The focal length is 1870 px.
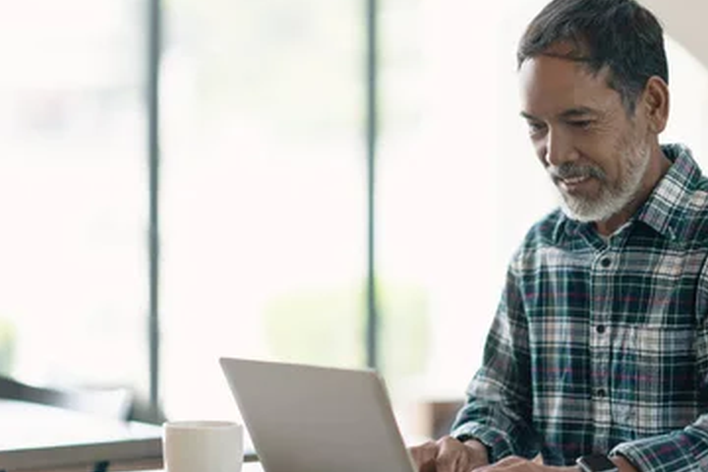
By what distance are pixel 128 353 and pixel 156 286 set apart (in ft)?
0.94

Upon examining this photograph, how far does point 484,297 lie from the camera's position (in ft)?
26.2

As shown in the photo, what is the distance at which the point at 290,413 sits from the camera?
2217 mm

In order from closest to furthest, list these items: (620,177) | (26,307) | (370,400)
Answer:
(370,400), (620,177), (26,307)

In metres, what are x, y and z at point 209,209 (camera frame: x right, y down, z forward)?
(-0.58, -0.11, 7.51)

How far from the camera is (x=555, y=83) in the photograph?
2610 millimetres

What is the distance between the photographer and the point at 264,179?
7.60 metres

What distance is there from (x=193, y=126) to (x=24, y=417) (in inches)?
164

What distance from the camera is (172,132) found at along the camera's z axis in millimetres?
7439

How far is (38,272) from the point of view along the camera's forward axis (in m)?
7.29

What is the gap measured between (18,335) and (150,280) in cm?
56

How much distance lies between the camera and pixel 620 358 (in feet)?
8.82

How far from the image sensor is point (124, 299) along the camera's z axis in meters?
7.41

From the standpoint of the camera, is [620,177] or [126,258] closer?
[620,177]

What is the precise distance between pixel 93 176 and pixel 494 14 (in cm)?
185

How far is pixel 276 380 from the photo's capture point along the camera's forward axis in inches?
87.2

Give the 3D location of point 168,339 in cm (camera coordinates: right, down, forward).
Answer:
(-74, 41, 746)

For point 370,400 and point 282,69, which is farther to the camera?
point 282,69

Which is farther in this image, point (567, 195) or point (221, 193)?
point (221, 193)

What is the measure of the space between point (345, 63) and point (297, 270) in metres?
0.87

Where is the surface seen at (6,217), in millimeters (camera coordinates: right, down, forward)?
(-1336, -72, 7232)

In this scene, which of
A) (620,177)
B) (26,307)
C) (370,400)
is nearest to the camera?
(370,400)

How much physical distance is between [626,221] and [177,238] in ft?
15.9
